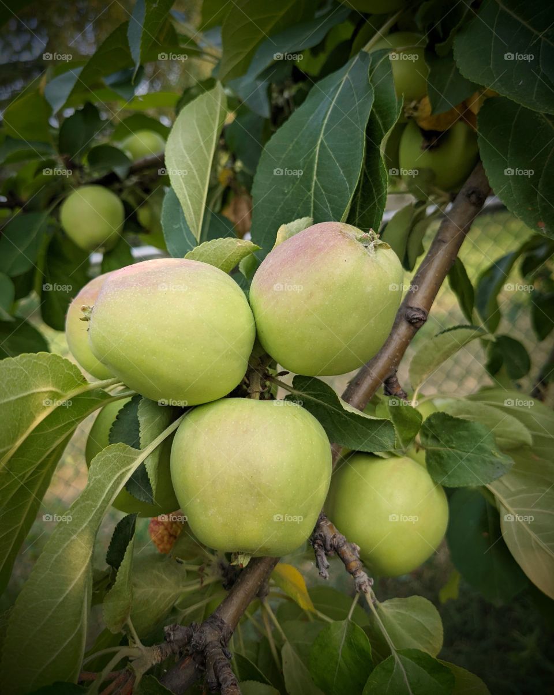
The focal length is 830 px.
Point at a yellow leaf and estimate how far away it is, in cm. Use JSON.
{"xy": [292, 585], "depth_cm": 39.9}
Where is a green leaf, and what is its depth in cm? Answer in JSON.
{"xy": [315, 155], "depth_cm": 37.0}
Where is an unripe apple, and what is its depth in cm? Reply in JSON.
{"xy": [173, 329], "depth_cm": 30.0}
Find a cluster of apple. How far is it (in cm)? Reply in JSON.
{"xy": [244, 436], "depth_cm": 30.3}
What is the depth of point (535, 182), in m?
0.37
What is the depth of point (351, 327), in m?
0.31
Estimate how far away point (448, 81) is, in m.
0.39
